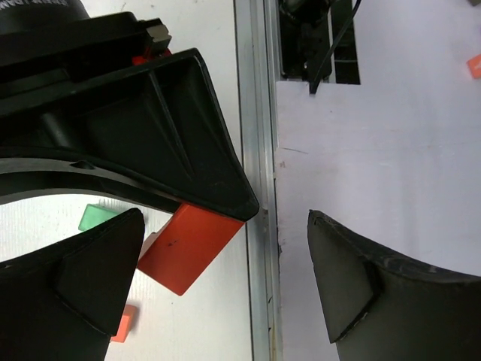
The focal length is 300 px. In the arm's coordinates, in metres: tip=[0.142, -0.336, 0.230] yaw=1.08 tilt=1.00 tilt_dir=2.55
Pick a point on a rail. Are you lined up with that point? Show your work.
Rail: pixel (255, 113)
Going straight down, the gripper lands at: (224, 216)
Gap right in the image ~ 0.065 m
Gap up in the image ~ 0.135 m
Image right, in the arm's axes = (cos(yaw), sin(yaw)) = (cos(1.08), sin(1.08)) = (0.471, 0.882)
Image up, in the arm's axes = (-sin(yaw), cos(yaw)) = (-0.882, 0.471)
Move = gap right * image right + gap up * image up = 0.065 * (0.471, 0.882) + 0.135 * (-0.882, 0.471) = (-0.088, 0.121) m
Goal = tip + move = (0.142, -0.336) + (-0.088, 0.121) = (0.054, -0.215) m
Distance to move = sqrt((-0.088)**2 + 0.121**2) = 0.150 m
Lined up (within 0.02 m)? 0.150 >= 0.02, so no
